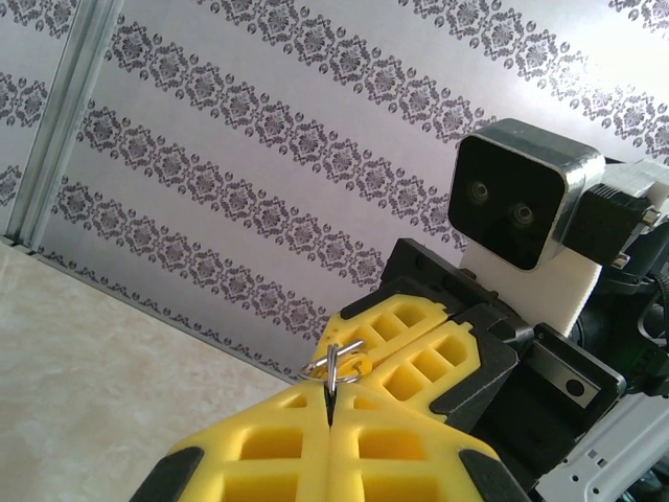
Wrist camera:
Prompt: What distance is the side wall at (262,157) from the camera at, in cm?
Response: 65.0 centimetres.

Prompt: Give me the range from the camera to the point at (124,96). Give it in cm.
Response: 63.3 centimetres.

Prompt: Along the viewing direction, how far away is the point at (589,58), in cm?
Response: 59.4 centimetres.

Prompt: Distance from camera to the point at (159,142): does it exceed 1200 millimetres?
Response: Nope.

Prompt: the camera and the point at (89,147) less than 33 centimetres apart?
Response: Nope.

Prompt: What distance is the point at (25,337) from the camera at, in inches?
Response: 18.6 inches.

